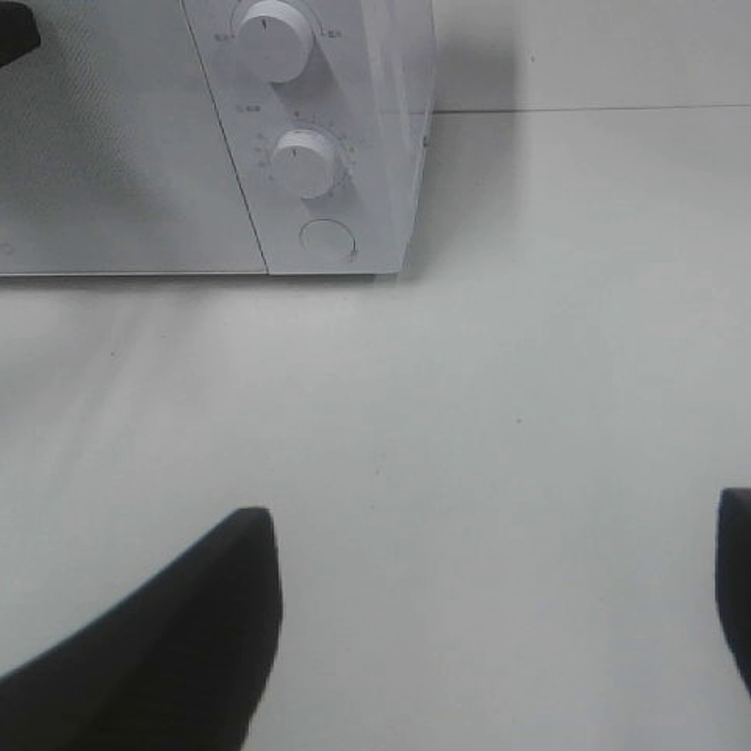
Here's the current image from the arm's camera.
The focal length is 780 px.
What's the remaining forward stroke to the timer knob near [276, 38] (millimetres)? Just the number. 327
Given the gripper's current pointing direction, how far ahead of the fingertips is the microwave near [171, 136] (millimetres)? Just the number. 371
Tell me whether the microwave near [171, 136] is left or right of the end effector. left
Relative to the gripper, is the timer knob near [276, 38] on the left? Yes.
